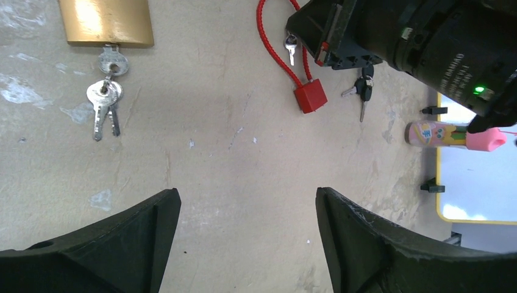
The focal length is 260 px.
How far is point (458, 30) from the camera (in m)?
0.146
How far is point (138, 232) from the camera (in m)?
0.097
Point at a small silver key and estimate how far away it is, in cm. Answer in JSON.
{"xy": [113, 64], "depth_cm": 19.4}
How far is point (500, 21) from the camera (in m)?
0.135
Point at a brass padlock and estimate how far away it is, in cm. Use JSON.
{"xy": [103, 21], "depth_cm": 18.1}
